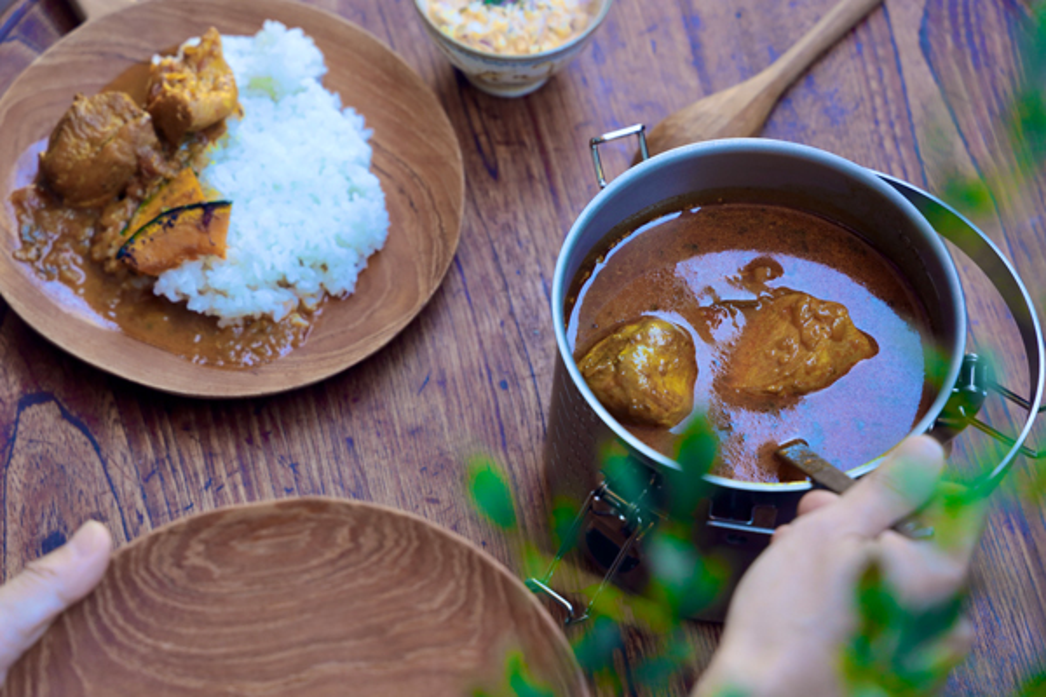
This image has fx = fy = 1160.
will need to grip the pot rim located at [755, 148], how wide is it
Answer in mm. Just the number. 142
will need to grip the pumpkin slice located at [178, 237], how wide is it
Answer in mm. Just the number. 24
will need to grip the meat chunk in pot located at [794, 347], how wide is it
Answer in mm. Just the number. 49
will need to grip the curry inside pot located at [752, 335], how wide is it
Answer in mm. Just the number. 134
